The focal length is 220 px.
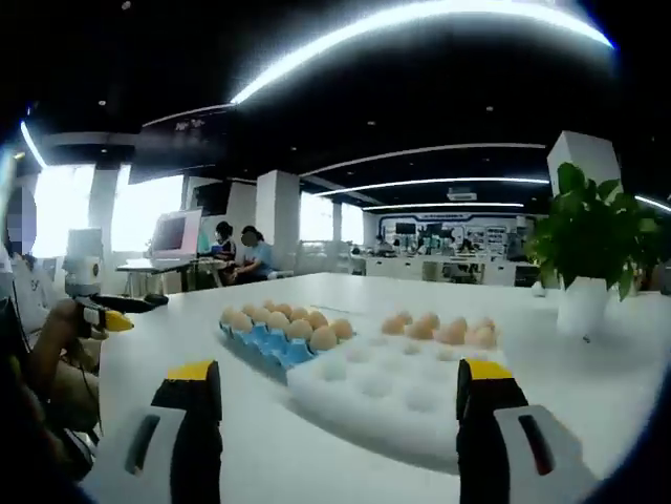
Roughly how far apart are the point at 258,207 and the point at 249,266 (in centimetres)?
270.2

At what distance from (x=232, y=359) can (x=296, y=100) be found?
2924 mm

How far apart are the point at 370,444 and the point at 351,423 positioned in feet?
0.095

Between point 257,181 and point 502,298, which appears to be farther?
point 257,181

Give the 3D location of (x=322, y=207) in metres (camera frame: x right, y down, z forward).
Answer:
(-0.461, -1.462, 6.089)

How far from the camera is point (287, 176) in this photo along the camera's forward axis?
4654 millimetres

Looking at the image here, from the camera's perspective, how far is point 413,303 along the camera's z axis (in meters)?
0.645

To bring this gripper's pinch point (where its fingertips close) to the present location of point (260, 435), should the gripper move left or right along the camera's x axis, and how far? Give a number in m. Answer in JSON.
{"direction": "left", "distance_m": 0.087}

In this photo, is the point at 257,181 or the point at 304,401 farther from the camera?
the point at 257,181

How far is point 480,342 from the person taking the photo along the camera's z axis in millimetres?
250

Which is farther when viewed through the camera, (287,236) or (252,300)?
(287,236)

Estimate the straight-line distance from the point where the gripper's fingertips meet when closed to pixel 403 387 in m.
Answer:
0.111

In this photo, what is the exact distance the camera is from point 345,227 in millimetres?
6105

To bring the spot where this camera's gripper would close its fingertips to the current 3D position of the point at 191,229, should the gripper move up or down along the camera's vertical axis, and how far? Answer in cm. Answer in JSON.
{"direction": "up", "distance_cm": 19.1}

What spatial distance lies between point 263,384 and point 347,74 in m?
2.658

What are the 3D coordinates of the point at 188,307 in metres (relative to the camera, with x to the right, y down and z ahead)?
(-0.443, 0.140, 0.530)

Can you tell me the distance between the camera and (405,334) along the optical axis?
323 millimetres

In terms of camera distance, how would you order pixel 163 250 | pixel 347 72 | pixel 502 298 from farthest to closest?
1. pixel 347 72
2. pixel 163 250
3. pixel 502 298

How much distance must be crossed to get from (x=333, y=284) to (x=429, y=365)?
761mm

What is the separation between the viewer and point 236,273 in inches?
90.72

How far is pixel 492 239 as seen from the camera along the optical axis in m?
4.980

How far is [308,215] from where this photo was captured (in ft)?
19.296

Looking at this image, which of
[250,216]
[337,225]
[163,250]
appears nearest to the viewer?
[163,250]

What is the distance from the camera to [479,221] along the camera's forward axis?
201.85 inches

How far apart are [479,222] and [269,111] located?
5.610 metres

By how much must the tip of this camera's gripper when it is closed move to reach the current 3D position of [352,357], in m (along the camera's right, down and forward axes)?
(0.006, 0.068, 0.132)

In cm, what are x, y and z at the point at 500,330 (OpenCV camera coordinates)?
(35.7, 15.6, 37.4)
